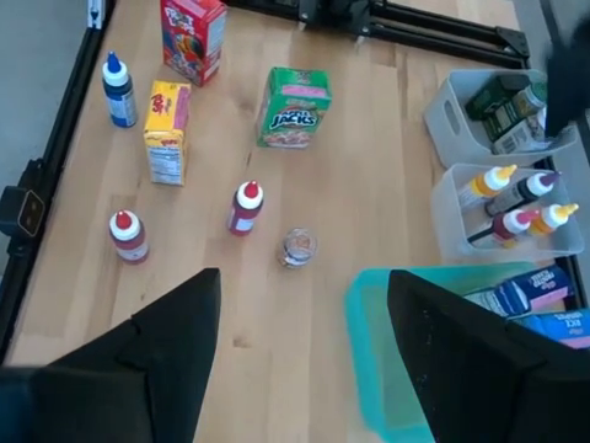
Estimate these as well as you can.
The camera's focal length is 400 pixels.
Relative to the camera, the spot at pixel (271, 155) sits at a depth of 57.2cm.
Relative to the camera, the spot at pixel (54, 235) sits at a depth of 45.8cm.
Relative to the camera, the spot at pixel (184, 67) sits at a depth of 56.3cm.
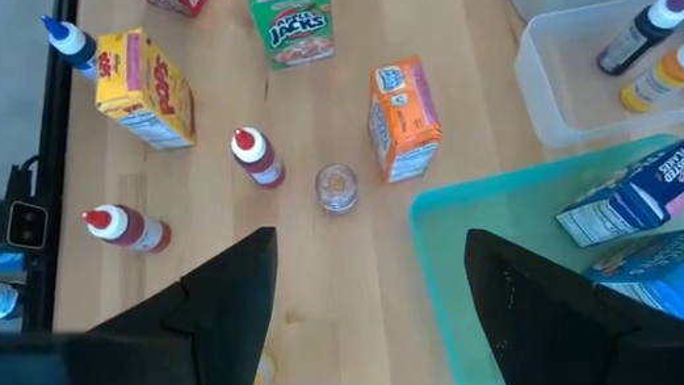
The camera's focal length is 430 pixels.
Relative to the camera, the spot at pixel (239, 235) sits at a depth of 44.0cm.
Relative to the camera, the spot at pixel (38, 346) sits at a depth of 3.4cm.
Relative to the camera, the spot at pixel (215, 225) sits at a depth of 44.3cm.
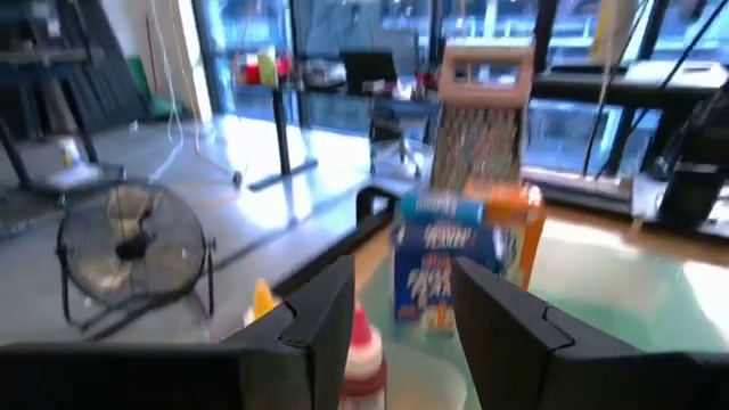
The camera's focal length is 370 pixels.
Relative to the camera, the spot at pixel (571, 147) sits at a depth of 319.6cm.
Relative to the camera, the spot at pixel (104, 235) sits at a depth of 143.4cm.
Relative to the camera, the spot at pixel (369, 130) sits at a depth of 344.1cm.
